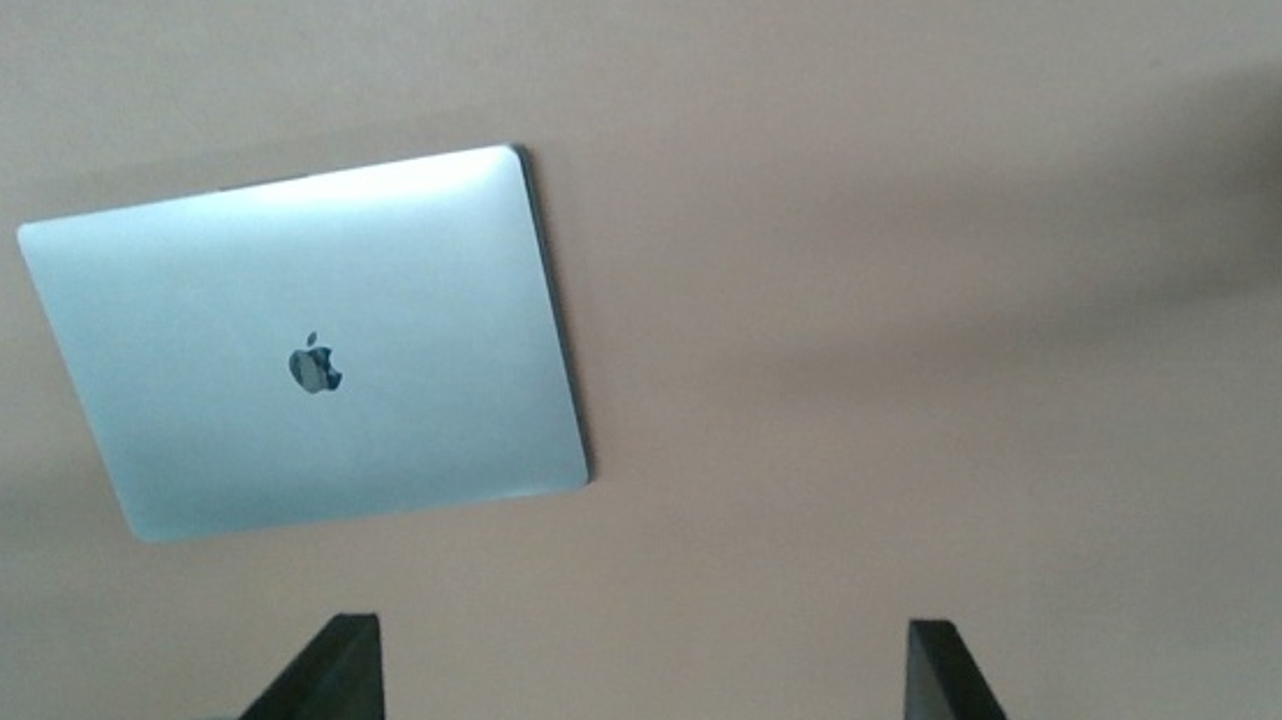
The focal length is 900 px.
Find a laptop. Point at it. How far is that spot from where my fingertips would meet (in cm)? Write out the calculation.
Where the fingertips would meet: pixel (652, 640), depth ~ 16.4 cm
Laptop: pixel (318, 346), depth ~ 53.5 cm
Forward = object depth - fingertip depth = 53.5 - 16.4 = 37.1 cm
Right of the fingertips ~ -22.5 cm
Down from the fingertips ~ -4.0 cm
Distance = sqrt(forward**2 + right**2 + down**2) = sqrt(37.1**2 + (-22.5)**2 + (-4.0)**2) = 43.6 cm
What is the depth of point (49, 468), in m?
0.571
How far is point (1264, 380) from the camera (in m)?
0.528
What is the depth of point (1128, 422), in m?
0.537
